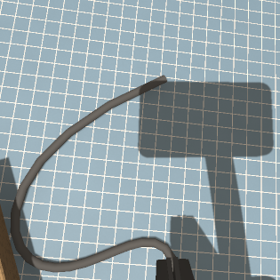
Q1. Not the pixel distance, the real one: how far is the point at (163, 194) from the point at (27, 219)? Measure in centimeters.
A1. Approximately 7.3 cm.

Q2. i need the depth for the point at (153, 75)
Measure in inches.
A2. Somewhere near 9.2 in.

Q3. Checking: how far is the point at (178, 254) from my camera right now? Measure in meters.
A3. 0.211 m, roughly.

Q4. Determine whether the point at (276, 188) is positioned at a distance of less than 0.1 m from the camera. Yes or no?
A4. No

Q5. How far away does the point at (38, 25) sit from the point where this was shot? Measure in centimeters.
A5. It's roughly 23.3 cm from the lens.

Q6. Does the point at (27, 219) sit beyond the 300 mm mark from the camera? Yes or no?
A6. No

